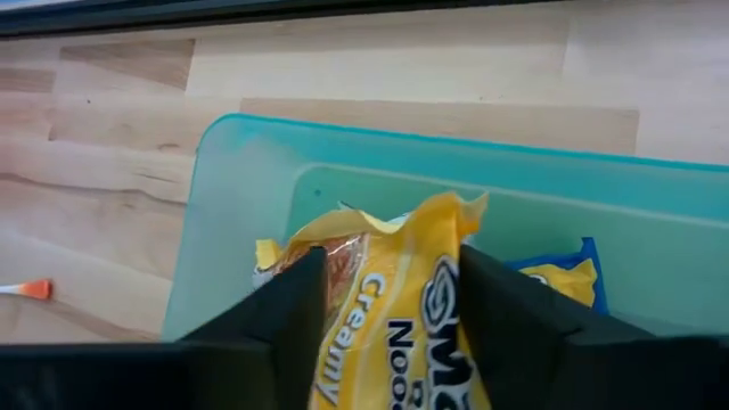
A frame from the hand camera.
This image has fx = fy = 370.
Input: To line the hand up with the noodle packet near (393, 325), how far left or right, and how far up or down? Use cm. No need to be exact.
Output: 0 cm left / 1 cm down
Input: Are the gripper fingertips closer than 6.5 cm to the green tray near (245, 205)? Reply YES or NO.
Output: NO
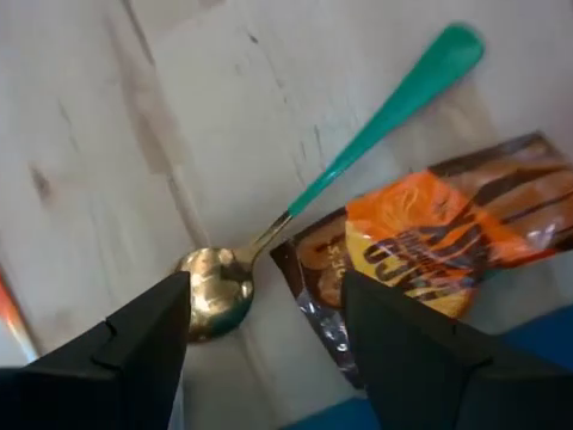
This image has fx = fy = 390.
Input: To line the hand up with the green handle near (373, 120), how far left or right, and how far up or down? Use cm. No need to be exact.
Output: 5 cm right / 4 cm up
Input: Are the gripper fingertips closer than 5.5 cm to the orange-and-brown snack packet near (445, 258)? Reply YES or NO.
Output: NO
